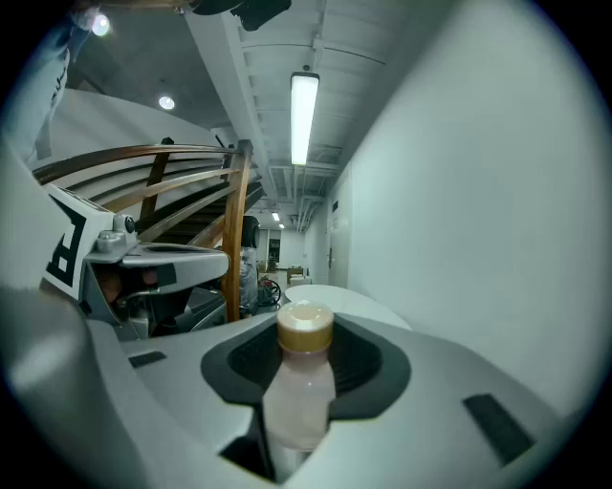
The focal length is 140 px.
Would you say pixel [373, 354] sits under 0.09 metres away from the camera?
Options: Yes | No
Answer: Yes
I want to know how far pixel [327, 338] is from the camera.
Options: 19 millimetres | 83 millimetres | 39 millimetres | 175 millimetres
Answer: 83 millimetres
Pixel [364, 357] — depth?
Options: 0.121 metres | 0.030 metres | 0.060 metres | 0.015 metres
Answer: 0.060 metres
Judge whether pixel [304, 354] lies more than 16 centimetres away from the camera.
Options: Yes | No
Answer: No
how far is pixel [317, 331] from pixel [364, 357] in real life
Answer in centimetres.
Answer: 3.1 centimetres
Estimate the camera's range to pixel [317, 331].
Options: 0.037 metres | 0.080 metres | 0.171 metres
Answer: 0.080 metres
